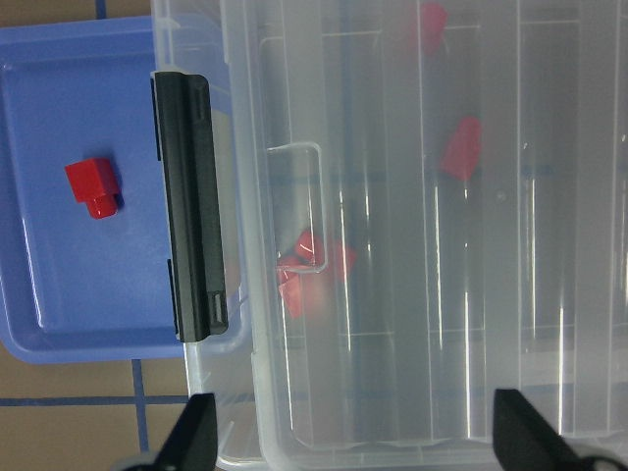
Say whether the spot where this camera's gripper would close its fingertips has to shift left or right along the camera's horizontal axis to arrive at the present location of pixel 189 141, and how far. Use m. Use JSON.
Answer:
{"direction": "left", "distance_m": 0.095}

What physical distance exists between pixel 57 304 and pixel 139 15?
31.3 centimetres

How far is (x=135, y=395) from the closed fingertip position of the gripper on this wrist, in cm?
42.2

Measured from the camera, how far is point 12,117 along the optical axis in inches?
18.23

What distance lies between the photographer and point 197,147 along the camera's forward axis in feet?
0.986

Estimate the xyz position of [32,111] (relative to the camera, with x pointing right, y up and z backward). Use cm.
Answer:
(-28.9, 12.8, -46.2)

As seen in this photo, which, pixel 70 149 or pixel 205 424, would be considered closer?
pixel 205 424

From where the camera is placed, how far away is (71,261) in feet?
1.584

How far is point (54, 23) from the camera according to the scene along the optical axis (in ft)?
1.478

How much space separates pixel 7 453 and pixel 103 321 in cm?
20.6

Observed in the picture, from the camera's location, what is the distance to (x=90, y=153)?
1.531 feet

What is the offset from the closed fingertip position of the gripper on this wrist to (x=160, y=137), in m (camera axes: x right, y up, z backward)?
(-0.113, 0.122, -0.133)

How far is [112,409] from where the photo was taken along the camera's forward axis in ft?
1.667

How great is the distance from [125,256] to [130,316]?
0.215 ft

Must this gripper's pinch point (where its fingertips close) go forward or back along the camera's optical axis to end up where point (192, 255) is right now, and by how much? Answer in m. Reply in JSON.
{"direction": "forward", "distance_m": 0.144}

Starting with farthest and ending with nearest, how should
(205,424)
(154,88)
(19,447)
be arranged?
(19,447), (154,88), (205,424)

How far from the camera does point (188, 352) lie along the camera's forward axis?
0.315 metres

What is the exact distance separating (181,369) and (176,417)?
0.057 metres

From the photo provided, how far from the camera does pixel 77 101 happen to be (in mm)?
459

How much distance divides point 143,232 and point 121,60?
17.3 cm

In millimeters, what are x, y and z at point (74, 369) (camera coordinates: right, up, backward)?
(-268, -146, -502)

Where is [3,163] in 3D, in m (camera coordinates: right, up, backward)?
(-0.319, 0.075, -0.462)

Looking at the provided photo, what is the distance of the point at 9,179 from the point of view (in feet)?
1.530

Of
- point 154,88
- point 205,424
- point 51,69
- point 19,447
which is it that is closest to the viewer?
point 205,424

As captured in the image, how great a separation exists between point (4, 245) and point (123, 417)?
0.733ft

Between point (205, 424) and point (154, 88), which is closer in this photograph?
point (205, 424)
